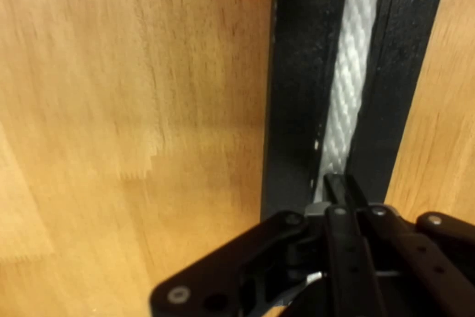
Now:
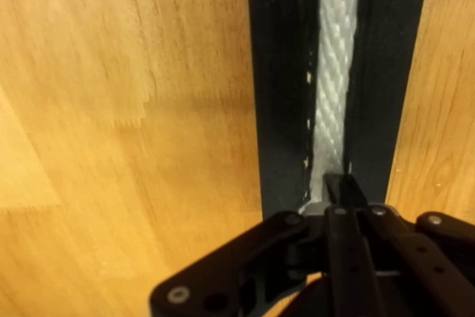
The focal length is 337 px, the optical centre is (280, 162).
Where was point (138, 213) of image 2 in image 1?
[135, 258]
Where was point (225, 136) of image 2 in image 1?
[227, 186]
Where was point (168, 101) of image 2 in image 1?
[175, 155]
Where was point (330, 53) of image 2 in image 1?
[337, 127]
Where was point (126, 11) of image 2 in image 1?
[142, 76]
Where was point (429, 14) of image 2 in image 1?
hidden
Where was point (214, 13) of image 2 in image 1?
[225, 79]
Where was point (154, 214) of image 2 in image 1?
[151, 259]
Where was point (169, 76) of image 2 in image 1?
[178, 132]
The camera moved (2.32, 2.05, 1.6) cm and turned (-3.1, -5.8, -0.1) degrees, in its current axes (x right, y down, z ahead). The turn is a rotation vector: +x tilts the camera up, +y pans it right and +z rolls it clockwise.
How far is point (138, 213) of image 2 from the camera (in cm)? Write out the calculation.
Same point in image 1: (135, 258)
Lens distortion: small
Corrected for the turn = (135, 258) rotated by (3.1, 5.8, 0.1) degrees = (175, 235)
Parallax in x = 175 - 138 = 37 px
Pixels from centre = 175 - 280 = -105 px
Depth = (focal length * move right - pixels from centre * move ahead) / parallax = (337 * 2.32 - (-105) * 1.6) / 37 = (781.84 - (-168)) / 37 = 949.84 / 37 = 25.7 cm
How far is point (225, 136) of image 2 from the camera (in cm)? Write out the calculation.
Same point in image 1: (227, 186)
Lens distortion: small
Corrected for the turn = (227, 186) rotated by (3.1, 5.8, 0.1) degrees = (262, 167)
Parallax in x = 262 - 225 = 37 px
Pixels from centre = 262 - 280 = -18 px
Depth = (focal length * move right - pixels from centre * move ahead) / parallax = (337 * 2.32 - (-18) * 1.6) / 37 = (781.84 - (-28.8)) / 37 = 810.64 / 37 = 21.9 cm
